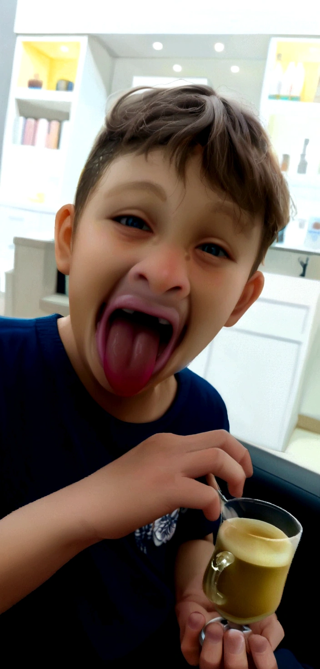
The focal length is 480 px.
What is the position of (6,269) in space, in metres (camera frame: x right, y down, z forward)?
(-1.00, -0.42, 3.11)

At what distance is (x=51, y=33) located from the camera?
9.93 ft

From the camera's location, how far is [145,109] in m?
0.49

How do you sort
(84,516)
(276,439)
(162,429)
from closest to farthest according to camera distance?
1. (84,516)
2. (162,429)
3. (276,439)

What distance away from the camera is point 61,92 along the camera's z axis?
120 inches

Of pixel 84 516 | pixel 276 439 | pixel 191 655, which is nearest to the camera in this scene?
pixel 84 516

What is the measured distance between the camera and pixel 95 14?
9.47 ft

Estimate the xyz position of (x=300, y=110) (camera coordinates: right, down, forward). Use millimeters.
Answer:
(701, -1121, 2391)

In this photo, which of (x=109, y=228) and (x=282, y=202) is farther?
(x=282, y=202)

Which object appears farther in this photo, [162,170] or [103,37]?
[103,37]

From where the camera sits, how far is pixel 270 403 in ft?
7.04

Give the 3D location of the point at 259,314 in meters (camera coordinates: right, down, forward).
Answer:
(0.43, -0.09, 2.08)

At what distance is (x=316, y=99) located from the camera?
2.40 m

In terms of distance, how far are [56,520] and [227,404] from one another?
187 cm

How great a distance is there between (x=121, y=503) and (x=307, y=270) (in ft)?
6.33

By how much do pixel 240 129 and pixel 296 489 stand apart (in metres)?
0.56

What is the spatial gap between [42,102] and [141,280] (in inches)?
126

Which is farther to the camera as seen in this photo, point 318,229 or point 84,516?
point 318,229

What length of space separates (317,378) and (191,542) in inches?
76.1

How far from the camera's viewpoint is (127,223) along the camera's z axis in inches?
17.2

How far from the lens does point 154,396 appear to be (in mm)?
603

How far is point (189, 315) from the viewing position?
0.45 m

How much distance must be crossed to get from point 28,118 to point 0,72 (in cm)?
32
